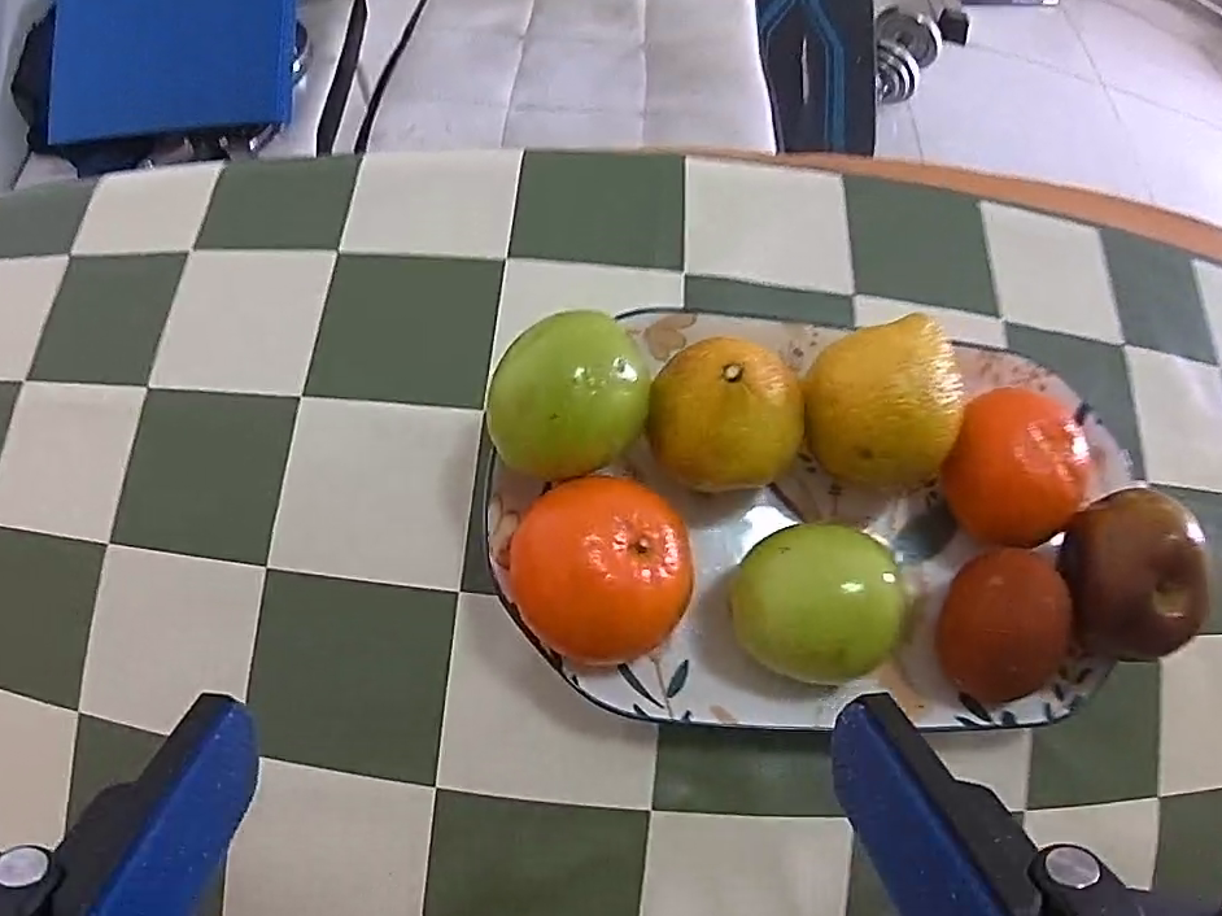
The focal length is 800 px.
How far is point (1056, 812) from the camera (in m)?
0.257
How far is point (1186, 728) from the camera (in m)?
0.261
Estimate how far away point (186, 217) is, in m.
0.363
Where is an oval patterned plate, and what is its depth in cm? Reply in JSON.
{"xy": [807, 709], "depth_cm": 25.6}
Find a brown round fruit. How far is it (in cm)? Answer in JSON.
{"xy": [1006, 622], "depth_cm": 23.2}
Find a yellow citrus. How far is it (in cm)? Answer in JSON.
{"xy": [727, 413], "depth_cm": 25.4}
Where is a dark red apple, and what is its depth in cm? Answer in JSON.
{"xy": [1133, 575], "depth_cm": 21.3}
